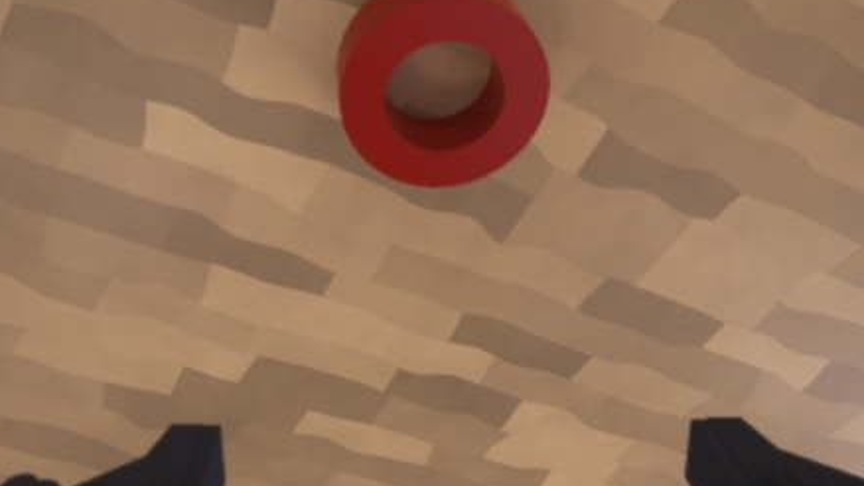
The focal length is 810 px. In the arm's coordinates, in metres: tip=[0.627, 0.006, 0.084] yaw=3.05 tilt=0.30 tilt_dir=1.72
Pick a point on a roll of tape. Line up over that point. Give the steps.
Roll of tape: pixel (464, 131)
Going straight down, the gripper lands at: (382, 84)
Error right in the picture: about 0.022 m
Error up in the picture: about -0.010 m
Picture right, in the arm's axes = (cos(yaw), sin(yaw)) = (cos(3.05), sin(3.05)) = (-0.996, 0.091)
Picture up, in the arm's axes = (-sin(yaw), cos(yaw)) = (-0.091, -0.996)
Move = error right * picture right + error up * picture up = 0.022 * (-0.996, 0.091) + (-0.010) * (-0.091, -0.996) = (-0.021, 0.012) m
New position = tip + move = (0.627, 0.006) + (-0.021, 0.012) = (0.606, 0.018) m
Distance to move = sqrt((-0.021)^2 + 0.012^2) = 0.024 m
Lined up before moving (within 0.02 m)? 0.024 >= 0.02, so no
